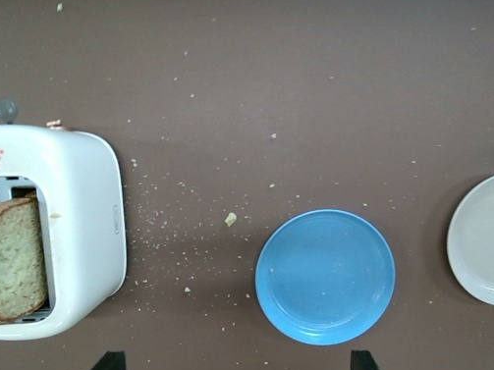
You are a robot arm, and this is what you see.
Teleop here, how wide is the blue plate so I can set the jaws in centimetres?
19.6 cm.
